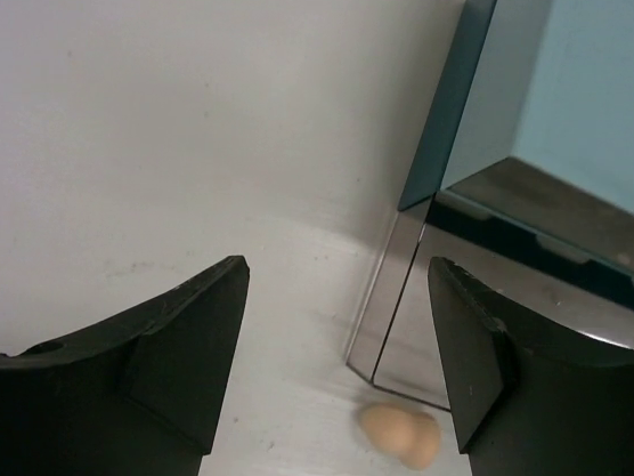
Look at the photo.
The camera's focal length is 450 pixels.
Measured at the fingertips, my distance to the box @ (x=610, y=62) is 8.0 in.
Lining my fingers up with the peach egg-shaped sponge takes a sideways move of 1.3 in right.
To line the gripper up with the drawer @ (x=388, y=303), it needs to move 1.1 in right.
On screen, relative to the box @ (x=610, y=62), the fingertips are lower.
